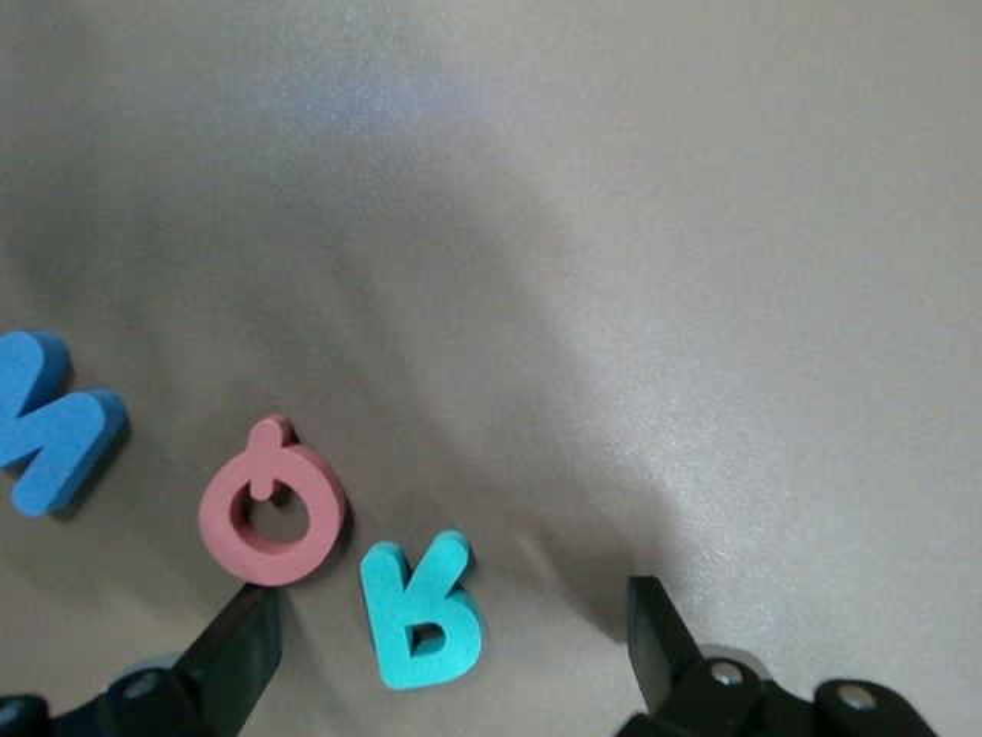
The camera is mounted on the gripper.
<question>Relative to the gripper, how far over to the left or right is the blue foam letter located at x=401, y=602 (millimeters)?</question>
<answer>Left 11 mm.</answer>
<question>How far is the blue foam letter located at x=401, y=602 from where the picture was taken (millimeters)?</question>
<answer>139 mm.</answer>
